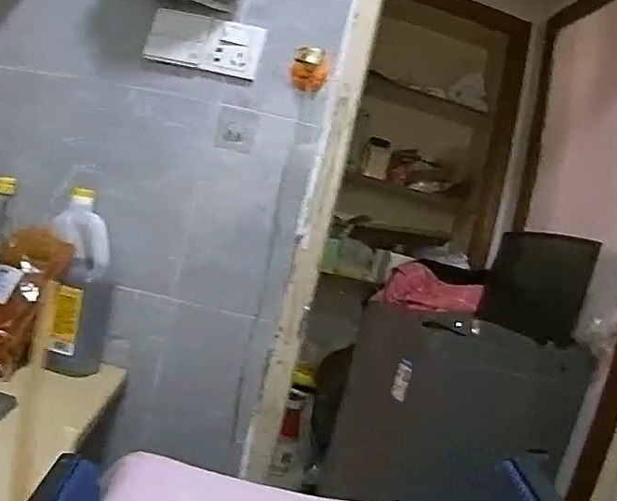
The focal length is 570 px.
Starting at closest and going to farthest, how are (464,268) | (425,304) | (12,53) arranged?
(12,53)
(425,304)
(464,268)

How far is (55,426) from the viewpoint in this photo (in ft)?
1.83

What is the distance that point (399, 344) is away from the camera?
1.44 meters

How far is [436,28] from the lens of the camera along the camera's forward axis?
2219 mm

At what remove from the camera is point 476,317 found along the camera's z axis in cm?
181.7

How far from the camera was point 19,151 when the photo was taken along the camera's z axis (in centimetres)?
79.1

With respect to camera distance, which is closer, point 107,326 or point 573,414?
point 107,326

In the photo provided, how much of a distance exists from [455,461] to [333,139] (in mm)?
876

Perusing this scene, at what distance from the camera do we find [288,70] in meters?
0.84

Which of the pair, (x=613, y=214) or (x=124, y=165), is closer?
(x=124, y=165)

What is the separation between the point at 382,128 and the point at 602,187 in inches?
37.54

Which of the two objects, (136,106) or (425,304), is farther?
(425,304)

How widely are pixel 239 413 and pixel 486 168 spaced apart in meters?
1.65

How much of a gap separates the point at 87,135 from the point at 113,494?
0.55m

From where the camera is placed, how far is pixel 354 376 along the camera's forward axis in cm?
169.0

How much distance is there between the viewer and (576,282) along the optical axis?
54.43 inches

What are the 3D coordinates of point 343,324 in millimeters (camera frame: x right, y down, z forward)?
(137, 284, 2189)

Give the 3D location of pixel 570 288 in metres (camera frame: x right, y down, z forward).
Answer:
(0.695, 0.088, 1.407)

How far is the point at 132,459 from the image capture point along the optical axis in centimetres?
51.9

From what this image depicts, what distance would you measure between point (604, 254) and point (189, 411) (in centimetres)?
117.9

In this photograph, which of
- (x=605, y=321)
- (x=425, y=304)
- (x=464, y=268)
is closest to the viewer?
(x=605, y=321)

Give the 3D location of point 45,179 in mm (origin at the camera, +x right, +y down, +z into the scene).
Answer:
(-396, -115, 799)

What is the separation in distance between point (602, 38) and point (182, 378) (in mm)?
1690
